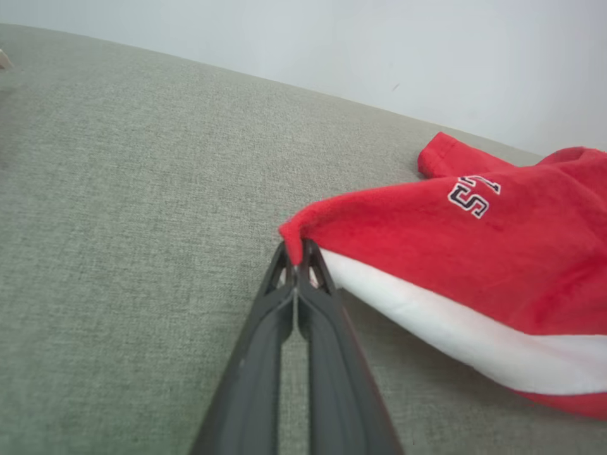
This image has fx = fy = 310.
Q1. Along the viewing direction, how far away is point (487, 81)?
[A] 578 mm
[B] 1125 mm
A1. [A] 578 mm

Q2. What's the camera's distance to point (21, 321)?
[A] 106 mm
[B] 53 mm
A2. [A] 106 mm

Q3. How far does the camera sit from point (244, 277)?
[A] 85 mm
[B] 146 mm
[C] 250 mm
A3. [B] 146 mm

